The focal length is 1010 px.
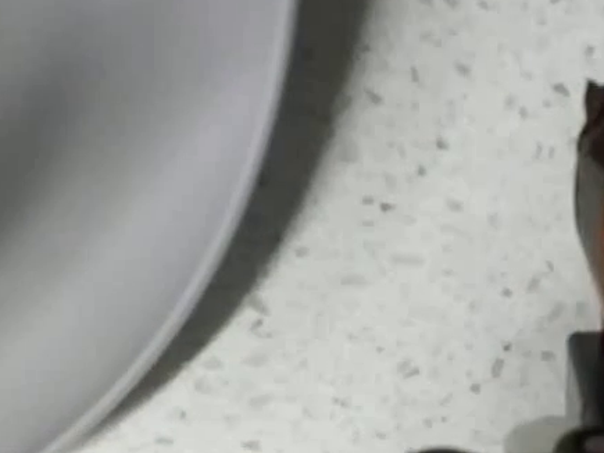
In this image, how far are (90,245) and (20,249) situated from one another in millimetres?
13

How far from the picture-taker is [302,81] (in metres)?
0.173

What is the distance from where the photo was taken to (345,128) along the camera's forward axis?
176mm

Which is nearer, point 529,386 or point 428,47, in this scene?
point 428,47

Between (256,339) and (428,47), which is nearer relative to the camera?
(428,47)

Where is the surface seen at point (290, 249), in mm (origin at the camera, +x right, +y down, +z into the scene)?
(-2, 4, 185)

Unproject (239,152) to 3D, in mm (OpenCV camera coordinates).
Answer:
(-9, -11, 164)

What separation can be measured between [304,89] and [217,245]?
30mm

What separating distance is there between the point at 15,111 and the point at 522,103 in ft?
0.273

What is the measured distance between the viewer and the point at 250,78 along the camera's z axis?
16.0cm

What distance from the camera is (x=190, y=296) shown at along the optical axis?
17.2cm

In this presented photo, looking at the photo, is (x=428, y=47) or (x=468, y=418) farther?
(x=468, y=418)

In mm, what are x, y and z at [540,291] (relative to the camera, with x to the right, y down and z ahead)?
(44, 12, 182)

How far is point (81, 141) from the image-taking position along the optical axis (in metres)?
0.176

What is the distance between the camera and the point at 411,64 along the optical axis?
0.170 meters

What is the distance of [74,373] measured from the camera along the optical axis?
0.606 ft

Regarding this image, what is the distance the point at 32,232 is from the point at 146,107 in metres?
0.032

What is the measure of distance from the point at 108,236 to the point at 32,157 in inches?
0.70

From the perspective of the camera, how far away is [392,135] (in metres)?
0.175

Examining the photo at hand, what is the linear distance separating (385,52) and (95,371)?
0.074 metres

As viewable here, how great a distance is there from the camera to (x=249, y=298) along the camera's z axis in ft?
0.622
